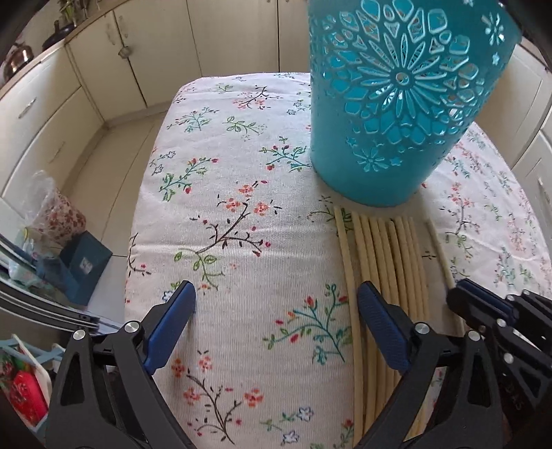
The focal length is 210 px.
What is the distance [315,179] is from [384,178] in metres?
0.06

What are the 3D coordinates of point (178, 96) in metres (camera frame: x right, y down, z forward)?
(-0.130, -0.173, 0.227)

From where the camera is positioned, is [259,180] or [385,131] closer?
[385,131]

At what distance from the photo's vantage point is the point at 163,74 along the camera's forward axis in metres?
0.73

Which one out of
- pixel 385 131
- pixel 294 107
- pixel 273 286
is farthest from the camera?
pixel 294 107

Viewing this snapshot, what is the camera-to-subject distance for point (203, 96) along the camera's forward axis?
219mm

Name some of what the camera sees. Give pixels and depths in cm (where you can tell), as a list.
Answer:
- table [214,173]: 16.0 cm
- bag [59,214]
- basket [397,104]: 7.0 cm
- single chopstick [440,252]: 12.4 cm
- blue box [85,263]

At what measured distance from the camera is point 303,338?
10.4 cm

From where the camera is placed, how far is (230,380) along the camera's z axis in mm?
91

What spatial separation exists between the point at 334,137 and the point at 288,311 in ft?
0.34

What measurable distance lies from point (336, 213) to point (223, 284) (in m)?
0.09

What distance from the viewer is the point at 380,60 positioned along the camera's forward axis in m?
0.06

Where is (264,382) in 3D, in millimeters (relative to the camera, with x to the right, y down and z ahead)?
(-5, 85, 91)

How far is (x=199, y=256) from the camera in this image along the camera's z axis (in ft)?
0.42

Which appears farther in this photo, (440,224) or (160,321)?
(440,224)

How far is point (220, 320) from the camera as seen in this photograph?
108mm

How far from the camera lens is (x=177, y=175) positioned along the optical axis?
0.16m

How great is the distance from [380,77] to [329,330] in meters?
0.13
